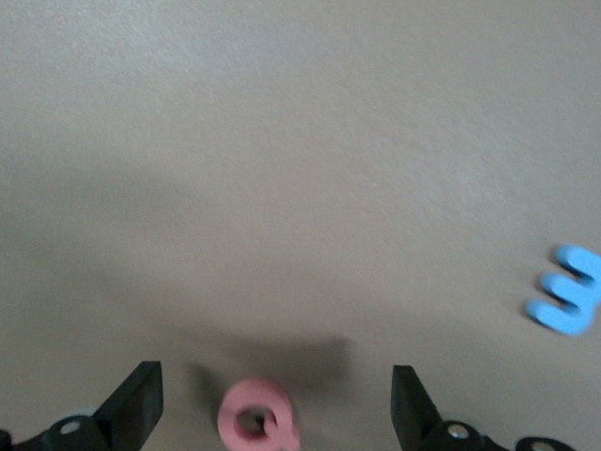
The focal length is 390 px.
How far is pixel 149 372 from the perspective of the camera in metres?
0.138

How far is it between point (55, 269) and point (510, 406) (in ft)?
0.700

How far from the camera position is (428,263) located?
171mm

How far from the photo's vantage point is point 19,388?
0.552 ft

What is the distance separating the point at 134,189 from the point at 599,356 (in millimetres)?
223

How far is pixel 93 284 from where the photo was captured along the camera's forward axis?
0.166 m

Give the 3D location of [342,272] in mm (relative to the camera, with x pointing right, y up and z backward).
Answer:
(18, -21, -170)

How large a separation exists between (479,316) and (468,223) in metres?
0.043

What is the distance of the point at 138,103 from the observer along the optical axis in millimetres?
160

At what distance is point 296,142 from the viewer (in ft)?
0.539

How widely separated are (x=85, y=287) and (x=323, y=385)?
0.113m

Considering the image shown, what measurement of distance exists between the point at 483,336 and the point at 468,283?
2.6 centimetres

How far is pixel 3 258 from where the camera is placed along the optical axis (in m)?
0.163

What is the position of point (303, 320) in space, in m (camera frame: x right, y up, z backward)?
(0.001, -0.042, -0.171)

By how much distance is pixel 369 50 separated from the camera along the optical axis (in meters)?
0.162

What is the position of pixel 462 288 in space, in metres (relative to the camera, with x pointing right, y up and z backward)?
(0.072, -0.028, -0.173)

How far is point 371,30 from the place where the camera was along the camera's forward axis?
6.37 inches

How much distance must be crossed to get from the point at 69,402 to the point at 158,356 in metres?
0.045
